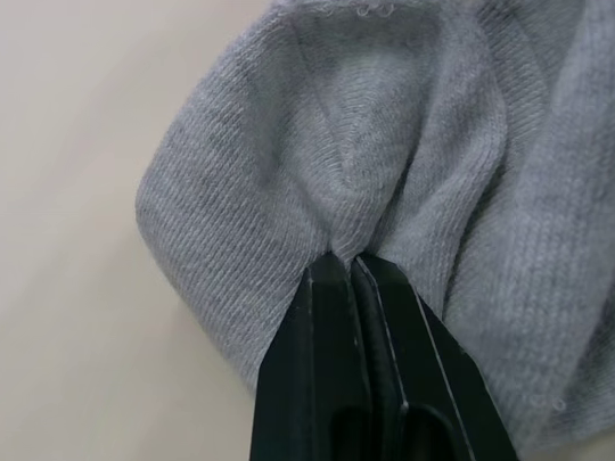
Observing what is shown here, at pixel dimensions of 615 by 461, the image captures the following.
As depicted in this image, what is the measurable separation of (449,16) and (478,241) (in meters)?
0.045

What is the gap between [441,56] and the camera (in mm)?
90

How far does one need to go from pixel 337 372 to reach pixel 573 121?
55 millimetres

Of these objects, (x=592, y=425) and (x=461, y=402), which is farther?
(x=592, y=425)

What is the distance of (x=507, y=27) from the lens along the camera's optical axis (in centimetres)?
8.9

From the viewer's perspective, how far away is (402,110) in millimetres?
95

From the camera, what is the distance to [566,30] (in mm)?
84

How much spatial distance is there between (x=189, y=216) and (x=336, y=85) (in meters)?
0.042

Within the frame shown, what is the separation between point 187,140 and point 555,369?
76 millimetres

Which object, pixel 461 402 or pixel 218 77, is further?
pixel 218 77

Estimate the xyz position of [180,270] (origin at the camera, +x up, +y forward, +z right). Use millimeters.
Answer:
(-8, 94, -27)

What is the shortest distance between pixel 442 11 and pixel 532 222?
0.149ft

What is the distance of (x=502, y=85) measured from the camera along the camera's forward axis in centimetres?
9.0

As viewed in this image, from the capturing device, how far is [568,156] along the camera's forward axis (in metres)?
0.073

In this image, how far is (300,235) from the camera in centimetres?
9.4

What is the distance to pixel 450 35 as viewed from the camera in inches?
3.49

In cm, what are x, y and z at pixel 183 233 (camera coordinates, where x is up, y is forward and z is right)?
(-0.1, 9.2, -2.5)

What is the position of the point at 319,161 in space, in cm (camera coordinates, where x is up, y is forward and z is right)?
(1.5, 9.7, 0.2)

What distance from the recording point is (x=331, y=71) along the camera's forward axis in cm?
9.6

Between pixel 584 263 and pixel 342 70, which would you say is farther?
pixel 342 70
